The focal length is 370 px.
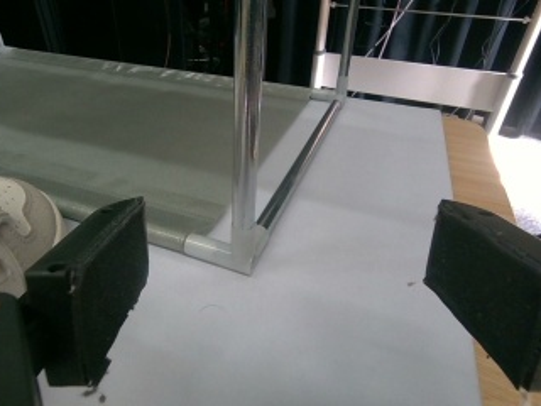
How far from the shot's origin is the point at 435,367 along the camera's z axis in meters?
0.146

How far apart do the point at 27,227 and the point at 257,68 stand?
0.390 ft

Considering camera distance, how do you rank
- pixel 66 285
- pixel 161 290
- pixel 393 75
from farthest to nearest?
pixel 393 75 → pixel 161 290 → pixel 66 285

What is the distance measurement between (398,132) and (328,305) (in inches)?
8.80

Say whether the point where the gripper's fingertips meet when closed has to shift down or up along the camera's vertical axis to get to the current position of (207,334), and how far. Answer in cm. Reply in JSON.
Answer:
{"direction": "down", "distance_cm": 4.7}

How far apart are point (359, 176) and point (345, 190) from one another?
0.079 feet

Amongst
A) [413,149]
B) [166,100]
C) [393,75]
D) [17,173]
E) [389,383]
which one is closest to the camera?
[389,383]

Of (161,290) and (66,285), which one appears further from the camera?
(161,290)

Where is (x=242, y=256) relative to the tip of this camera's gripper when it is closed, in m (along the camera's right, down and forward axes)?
(-0.016, 0.019, 0.064)

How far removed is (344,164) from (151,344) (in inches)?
7.56

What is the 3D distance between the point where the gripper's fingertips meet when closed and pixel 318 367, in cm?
6.6

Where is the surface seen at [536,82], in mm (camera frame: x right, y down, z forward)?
(1407, -641, 2007)

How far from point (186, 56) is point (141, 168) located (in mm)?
1775

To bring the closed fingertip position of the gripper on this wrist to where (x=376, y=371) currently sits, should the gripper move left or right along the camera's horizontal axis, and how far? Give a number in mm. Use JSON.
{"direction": "right", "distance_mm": 37}

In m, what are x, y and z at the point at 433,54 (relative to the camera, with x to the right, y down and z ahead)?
(0.785, -0.714, 1.805)

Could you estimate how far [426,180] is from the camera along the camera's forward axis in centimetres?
27.1

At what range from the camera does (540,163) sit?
1.916m

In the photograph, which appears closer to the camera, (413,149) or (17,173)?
(17,173)

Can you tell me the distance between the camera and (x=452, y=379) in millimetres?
142

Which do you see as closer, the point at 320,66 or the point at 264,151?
the point at 264,151

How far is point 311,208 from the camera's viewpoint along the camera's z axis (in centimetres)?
23.1

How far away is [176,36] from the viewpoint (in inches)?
70.06

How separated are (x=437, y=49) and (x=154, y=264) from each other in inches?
77.81

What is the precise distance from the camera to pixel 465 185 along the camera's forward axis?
29.0 centimetres

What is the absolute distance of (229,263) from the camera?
0.181m

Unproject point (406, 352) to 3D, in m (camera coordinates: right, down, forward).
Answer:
(0.055, 0.060, 0.150)

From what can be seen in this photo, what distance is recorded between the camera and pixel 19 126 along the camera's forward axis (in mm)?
299
